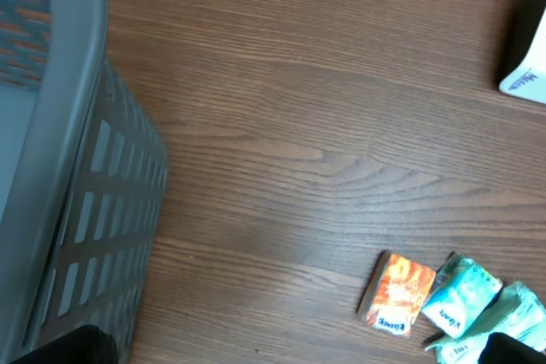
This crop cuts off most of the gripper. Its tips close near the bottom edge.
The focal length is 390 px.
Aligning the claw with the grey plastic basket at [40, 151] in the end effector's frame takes 7.6 cm left and 3.8 cm up.
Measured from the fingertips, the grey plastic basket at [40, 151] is 9.4 cm away.
